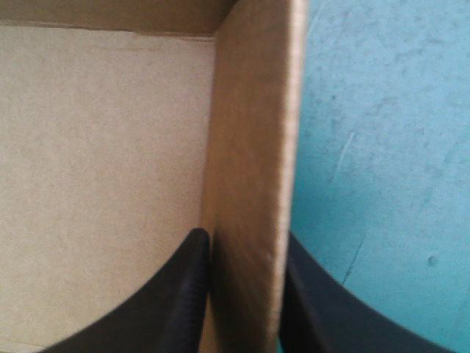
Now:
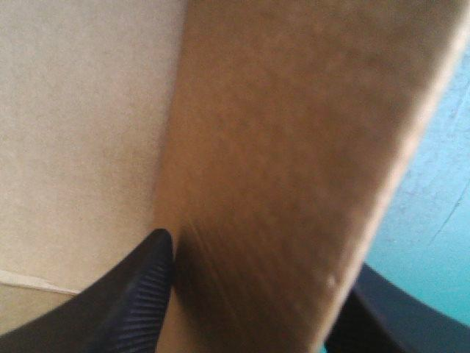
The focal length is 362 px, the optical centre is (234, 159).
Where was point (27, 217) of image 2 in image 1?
out of view
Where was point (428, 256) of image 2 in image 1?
hidden
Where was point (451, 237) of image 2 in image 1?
hidden
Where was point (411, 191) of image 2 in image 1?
hidden
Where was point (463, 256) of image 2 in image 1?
hidden
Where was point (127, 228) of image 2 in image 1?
[28, 278]
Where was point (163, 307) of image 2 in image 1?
on the gripper
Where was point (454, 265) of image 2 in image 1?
hidden
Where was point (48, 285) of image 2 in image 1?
out of view
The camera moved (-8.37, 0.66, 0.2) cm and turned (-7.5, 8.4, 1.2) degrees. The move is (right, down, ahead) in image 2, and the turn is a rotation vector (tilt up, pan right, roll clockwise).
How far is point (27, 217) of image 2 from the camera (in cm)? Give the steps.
Match in image 1: out of view, so can't triangulate
Depth ≈ 18.2 cm
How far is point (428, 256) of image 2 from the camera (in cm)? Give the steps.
Match in image 1: hidden, so can't triangulate
Depth ≈ 19.1 cm
